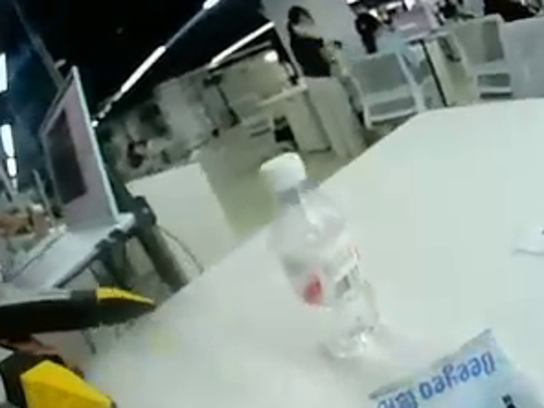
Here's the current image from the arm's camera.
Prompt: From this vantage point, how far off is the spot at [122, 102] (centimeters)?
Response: 482.0 cm.

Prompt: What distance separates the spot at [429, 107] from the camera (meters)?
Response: 2.692 m.

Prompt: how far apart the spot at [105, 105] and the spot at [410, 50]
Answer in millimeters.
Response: 3772 mm.

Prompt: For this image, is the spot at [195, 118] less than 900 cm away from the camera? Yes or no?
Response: Yes.

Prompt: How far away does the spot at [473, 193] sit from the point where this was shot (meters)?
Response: 0.479 m.

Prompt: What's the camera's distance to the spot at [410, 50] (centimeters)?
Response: 289.5 cm.

